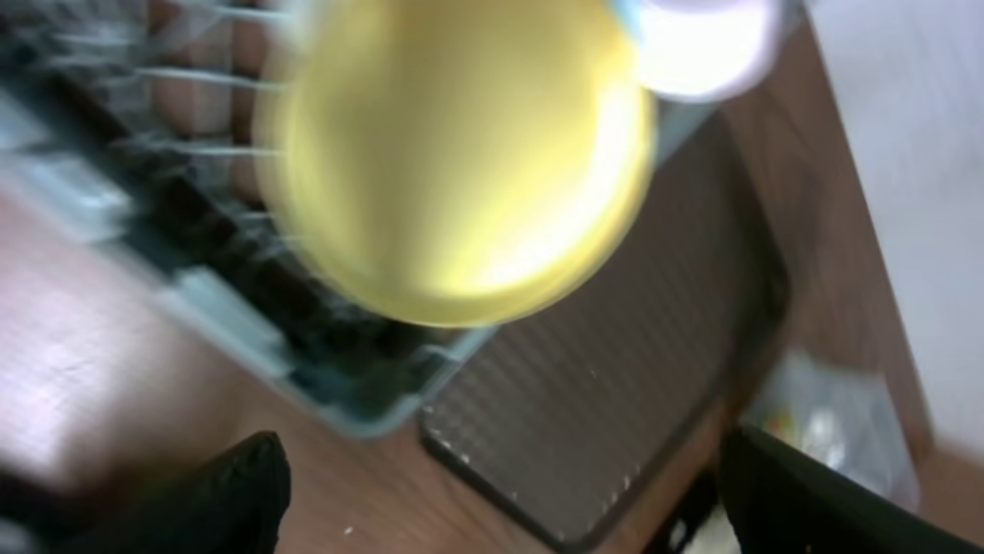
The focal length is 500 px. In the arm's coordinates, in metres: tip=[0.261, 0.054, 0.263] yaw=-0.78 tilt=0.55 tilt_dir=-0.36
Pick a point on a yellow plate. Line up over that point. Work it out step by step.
Yellow plate: at (455, 123)
Spot straight below the gripper: (319, 270)
Gap right in the picture ≈ 0.070 m
Gap up in the picture ≈ 0.070 m
Picture right, in the arm's axes = (cos(yaw), sin(yaw)) = (cos(-0.78), sin(-0.78)) = (0.711, -0.703)
Picture up, in the arm's axes = (-sin(yaw), cos(yaw)) = (0.703, 0.711)
Move = gap right × picture right + gap up × picture up = 0.070 × (0.711, -0.703) + 0.070 × (0.703, 0.711) = (0.099, 0.001) m
New position = tip + move = (0.261, 0.054) + (0.099, 0.001) = (0.360, 0.055) m
Length of the move = √(0.099² + 0.001²) = 0.099 m
Already lined up (within 0.02 m)? 0.099 ≥ 0.02, so no
